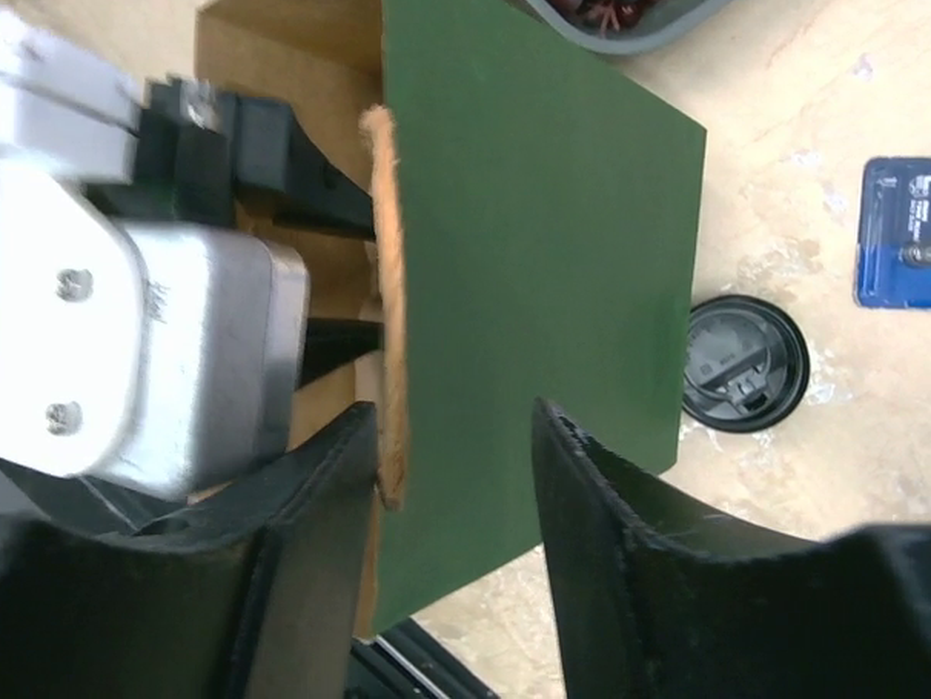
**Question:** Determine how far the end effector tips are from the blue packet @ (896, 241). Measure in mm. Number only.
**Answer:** 416

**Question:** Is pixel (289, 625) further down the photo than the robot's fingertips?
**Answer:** yes

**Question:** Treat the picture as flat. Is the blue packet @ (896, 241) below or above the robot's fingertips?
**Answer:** above

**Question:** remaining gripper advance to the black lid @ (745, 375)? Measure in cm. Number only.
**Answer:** 16.4

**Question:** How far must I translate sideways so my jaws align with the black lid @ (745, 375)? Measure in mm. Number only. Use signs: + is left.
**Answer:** -201

